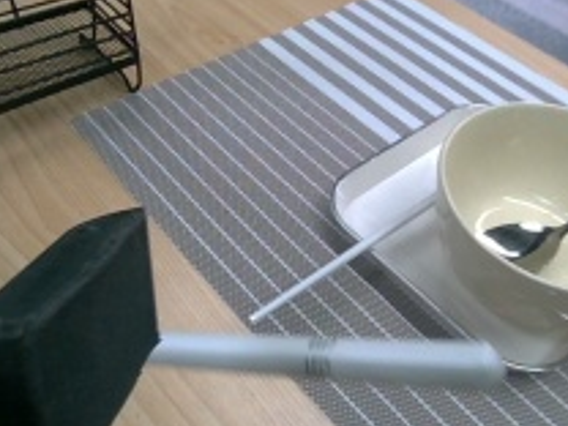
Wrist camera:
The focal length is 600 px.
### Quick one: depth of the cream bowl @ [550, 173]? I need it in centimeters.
Approximately 31.9cm.

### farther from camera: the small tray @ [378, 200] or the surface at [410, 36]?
Looks like the surface at [410, 36].

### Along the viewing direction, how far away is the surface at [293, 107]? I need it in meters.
About 0.401m from the camera.

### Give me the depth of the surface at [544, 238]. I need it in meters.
The depth is 0.285m.

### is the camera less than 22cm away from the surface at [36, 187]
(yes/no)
no

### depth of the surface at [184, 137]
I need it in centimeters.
Maybe 37.9cm.

